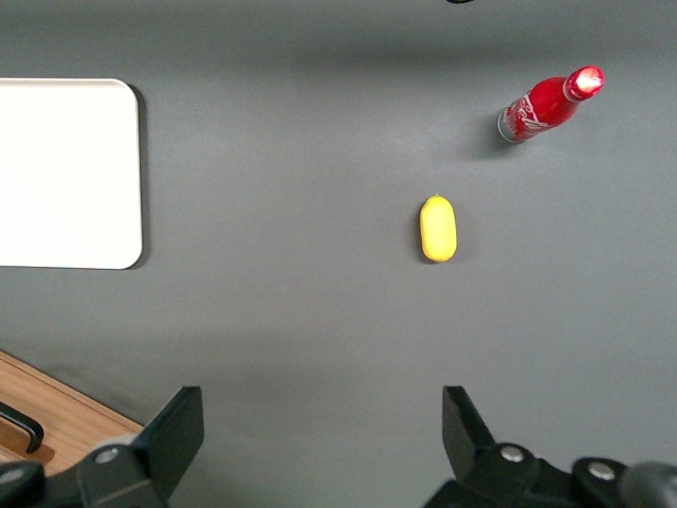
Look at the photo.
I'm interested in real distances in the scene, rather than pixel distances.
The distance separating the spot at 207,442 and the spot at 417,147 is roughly 53.4 cm.
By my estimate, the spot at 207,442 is 61.6 cm from the camera.
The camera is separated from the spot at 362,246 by 57.4 cm.
